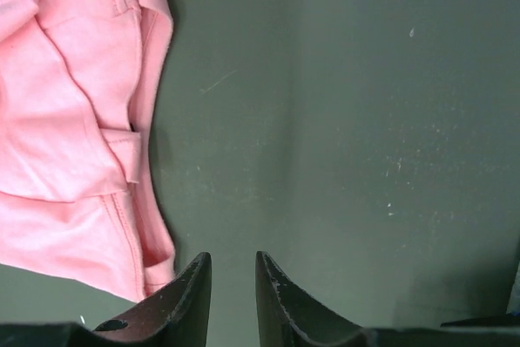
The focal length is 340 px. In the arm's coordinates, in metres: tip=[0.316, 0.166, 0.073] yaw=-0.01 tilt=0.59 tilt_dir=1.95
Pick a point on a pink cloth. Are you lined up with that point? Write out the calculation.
Pink cloth: pixel (60, 73)
Going straight down, the gripper lands at: (258, 214)
Gap right in the picture ≈ -0.110 m
Gap up in the picture ≈ 0.078 m
Picture right, in the arm's axes = (cos(yaw), sin(yaw)) = (cos(-0.01), sin(-0.01)) = (1.000, -0.010)
Picture up, in the arm's axes = (-sin(yaw), cos(yaw)) = (0.010, 1.000)
Move = gap right × picture right + gap up × picture up = -0.110 × (1.000, -0.010) + 0.078 × (0.010, 1.000) = (-0.109, 0.079) m
New position = tip + move = (0.316, 0.166) + (-0.109, 0.079) = (0.207, 0.245) m
Length of the move = √((-0.109)² + 0.079²) = 0.135 m
Lined up (within 0.02 m)? 0.135 ≥ 0.02, so no
